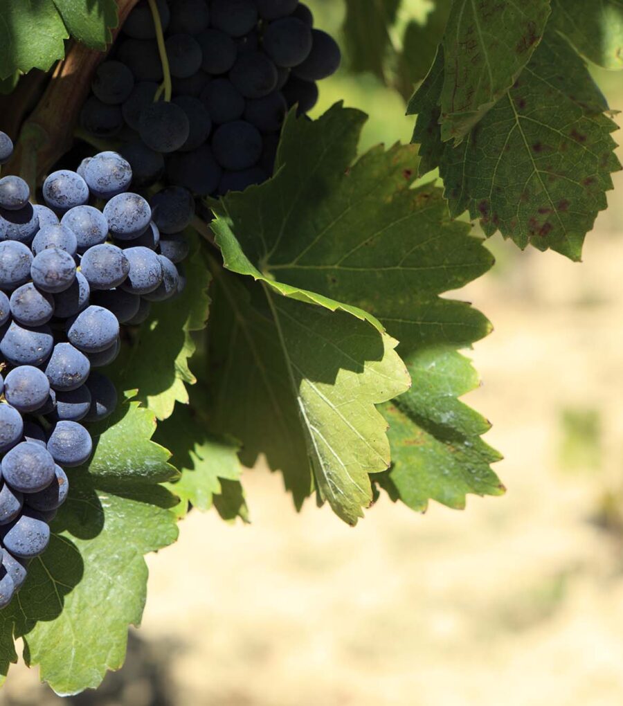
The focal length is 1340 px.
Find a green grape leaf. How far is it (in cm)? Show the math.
Pixel: (336, 263)
Opposite edges: (242, 458), (403, 147)
Size in pixels = √((403 − 242)² + (458 − 147)²) = 350 px
Real size ≈ 10.5 cm
Distance = focal length × real size ÷ size in pixels = 1340 × 10.5 ÷ 350 = 40.2 cm
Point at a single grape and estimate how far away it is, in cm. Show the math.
Pixel: (194, 121)
Opposite edges: (191, 96), (198, 147)
Size in pixels = √((198 − 191)² + (147 − 96)²) = 51 px
Real size ≈ 1.5 cm
Distance = focal length × real size ÷ size in pixels = 1340 × 1.5 ÷ 51 = 39.4 cm
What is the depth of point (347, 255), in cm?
40.2
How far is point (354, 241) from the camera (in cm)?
40.1
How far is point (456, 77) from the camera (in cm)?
35.9
